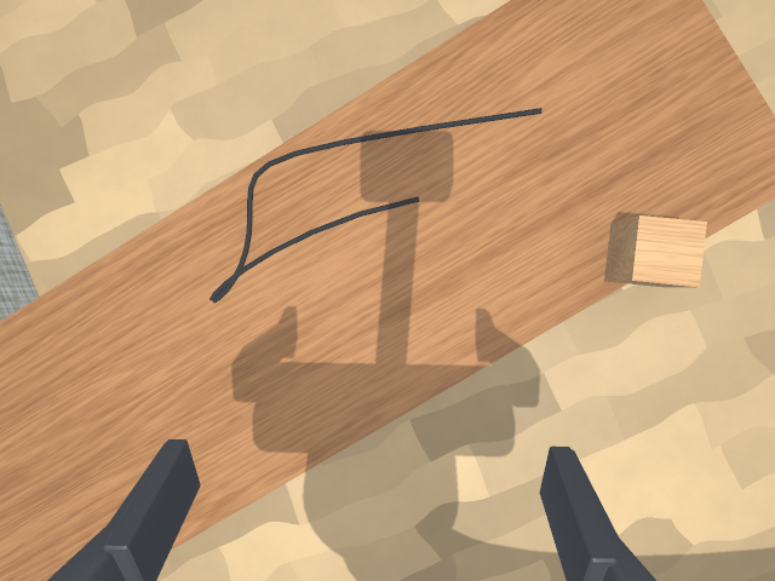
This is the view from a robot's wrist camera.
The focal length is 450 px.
[request] How far is the surface at 228,4 from the tool's pointing line, up or down, in the wrist camera image (cm)? Round it.
[reply] up 14
[request] The cube is on the left or the right of the end effector?
[reply] right
[request] fingertips—the surface at 689,395 distance (cm)? Round it. Leave out the unit.
[reply] 28
[request] Tell me how much farther the gripper must advance to line up with the cube. I need it in cm. Round it. Leave out the unit.
[reply] 16
[request] If the gripper were to line up with the surface at 574,253, would it shift left or right?
[reply] right
[request] Would the surface at 228,4 remain out ahead of the end effector after it moves 53 cm forward?
[reply] No
[request] Lateral shift needed to align the end effector with the surface at 228,4 (cm)? Round it.
[reply] left 12
